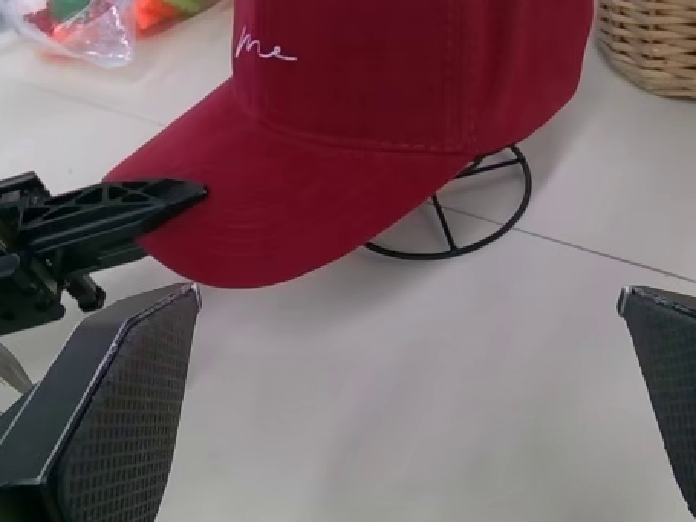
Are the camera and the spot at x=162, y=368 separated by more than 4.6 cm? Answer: Yes.
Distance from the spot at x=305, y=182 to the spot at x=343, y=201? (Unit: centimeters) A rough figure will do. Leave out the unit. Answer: 2
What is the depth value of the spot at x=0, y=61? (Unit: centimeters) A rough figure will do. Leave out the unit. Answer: 75
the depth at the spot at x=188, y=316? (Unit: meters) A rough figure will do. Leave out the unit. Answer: 0.09
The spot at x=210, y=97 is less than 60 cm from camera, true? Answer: Yes.
